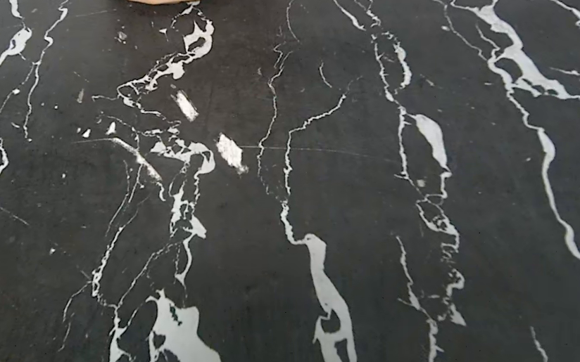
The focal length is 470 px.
Prompt: What's the depth to point (x=234, y=114) in cm?
Response: 21.9 centimeters

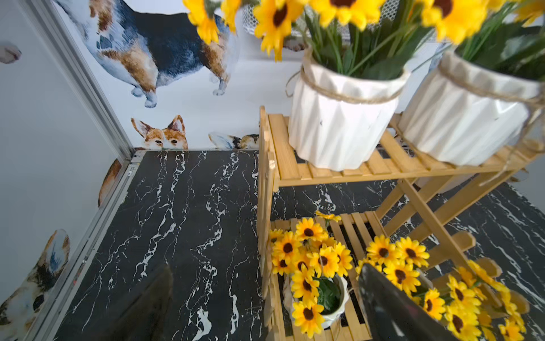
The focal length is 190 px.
Prompt: What's the depth to point (x=208, y=228) in cm?
Response: 43.4 centimeters

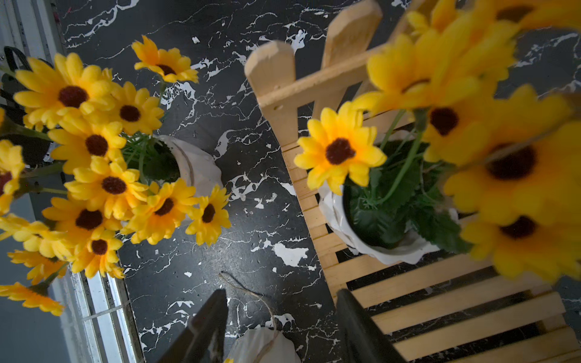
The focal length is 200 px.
Prompt: What's the depth to point (x=165, y=335) in cm?
Response: 25.8 centimeters

